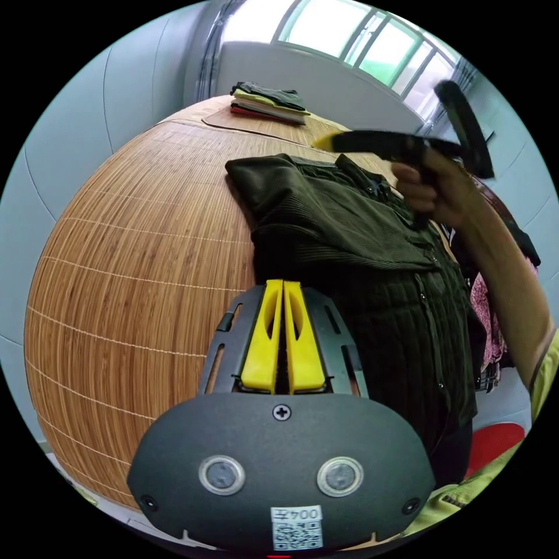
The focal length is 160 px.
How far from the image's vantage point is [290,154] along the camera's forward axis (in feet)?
1.091

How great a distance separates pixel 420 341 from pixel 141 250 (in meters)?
0.428

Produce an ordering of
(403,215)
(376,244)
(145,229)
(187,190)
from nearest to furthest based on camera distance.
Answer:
(145,229), (187,190), (376,244), (403,215)

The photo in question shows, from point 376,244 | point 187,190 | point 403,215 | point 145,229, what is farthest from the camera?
point 403,215

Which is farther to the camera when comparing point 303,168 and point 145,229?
point 303,168

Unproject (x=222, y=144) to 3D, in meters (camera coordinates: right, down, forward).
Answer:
(-0.134, -0.320, 0.280)

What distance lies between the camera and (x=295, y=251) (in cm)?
17.0

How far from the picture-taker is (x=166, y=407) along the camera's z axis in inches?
4.05

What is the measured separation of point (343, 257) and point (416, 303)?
0.642ft

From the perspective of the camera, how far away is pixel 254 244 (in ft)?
0.663

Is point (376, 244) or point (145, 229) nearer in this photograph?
point (145, 229)

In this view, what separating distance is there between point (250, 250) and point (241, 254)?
0.49 inches

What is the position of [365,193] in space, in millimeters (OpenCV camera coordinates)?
(206, -219, 330)

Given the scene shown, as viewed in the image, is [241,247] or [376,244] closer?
[241,247]

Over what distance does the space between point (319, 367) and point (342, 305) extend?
0.445 feet

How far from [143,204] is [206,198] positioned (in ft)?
0.313

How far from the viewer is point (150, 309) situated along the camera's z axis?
13.3cm

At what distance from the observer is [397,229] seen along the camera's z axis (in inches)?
12.08

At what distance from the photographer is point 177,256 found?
0.539 ft

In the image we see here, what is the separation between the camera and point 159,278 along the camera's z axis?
0.485 ft

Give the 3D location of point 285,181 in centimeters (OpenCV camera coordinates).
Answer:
(0.7, -13.9, 19.9)

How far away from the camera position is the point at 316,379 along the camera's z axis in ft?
0.201

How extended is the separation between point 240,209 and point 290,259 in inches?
4.58
